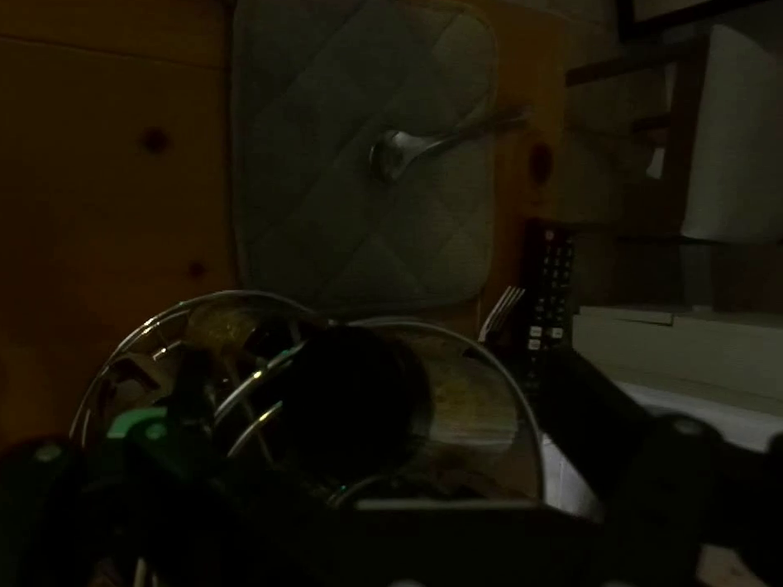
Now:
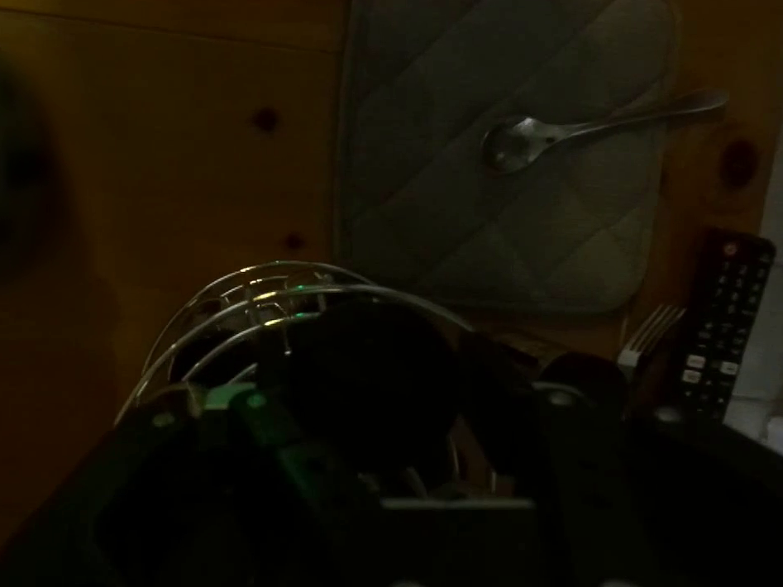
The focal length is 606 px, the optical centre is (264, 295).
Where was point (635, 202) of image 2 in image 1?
[479, 202]
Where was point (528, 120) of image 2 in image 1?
[400, 133]
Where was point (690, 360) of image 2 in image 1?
[532, 330]
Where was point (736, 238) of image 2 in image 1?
[551, 226]
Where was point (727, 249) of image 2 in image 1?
[547, 235]
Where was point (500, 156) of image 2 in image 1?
[387, 169]
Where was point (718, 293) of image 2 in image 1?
[544, 273]
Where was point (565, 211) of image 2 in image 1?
[431, 214]
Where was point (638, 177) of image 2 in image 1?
[480, 179]
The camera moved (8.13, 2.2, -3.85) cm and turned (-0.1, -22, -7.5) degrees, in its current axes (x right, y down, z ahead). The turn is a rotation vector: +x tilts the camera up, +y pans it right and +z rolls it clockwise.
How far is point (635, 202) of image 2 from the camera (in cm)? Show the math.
Same point in image 1: (479, 202)
Lens distortion: small
With the camera's turn undone = (479, 202) rotated by (0.1, 22, 7.5) degrees = (815, 231)
Disparity in x = 815 - 635 = 180 px
Pixels from centre = 815 - 264 = 551 px
Depth = (focal length * move right - pixels from centre * move ahead) / disparity = (606 * 8.13 - 551 * (-3.85)) / 180 = (4926.78 - (-2121.35)) / 180 = 7048.13 / 180 = 39.2 cm
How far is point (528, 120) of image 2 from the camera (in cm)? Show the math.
Same point in image 1: (400, 133)
Lens distortion: small
With the camera's turn undone = (400, 133) rotated by (0.1, 22, 7.5) degrees = (709, 140)
Disparity in x = 709 - 528 = 181 px
Pixels from centre = 709 - 264 = 445 px
Depth = (focal length * move right - pixels from centre * move ahead) / disparity = (606 * 8.13 - 445 * (-3.85)) / 181 = (4926.78 - (-1713.25)) / 181 = 6640.03 / 181 = 36.7 cm
